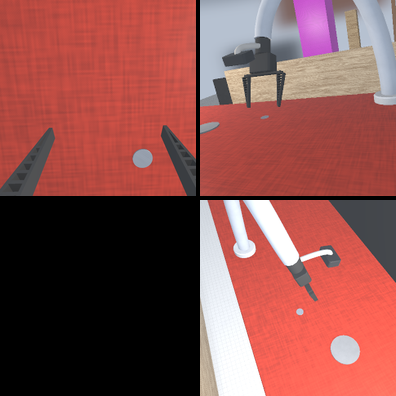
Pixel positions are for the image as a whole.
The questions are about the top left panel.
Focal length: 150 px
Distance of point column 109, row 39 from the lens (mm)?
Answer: Approximately 166 millimeters.
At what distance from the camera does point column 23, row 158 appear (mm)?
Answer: That's 191 millimeters.
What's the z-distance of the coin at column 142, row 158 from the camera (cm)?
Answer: Depth: 18 centimeters.
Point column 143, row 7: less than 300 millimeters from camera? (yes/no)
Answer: Yes.
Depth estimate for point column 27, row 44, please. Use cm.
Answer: Its depth is about 17 centimeters.
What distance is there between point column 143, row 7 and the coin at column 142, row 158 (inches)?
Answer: Straight line: 7 inches.
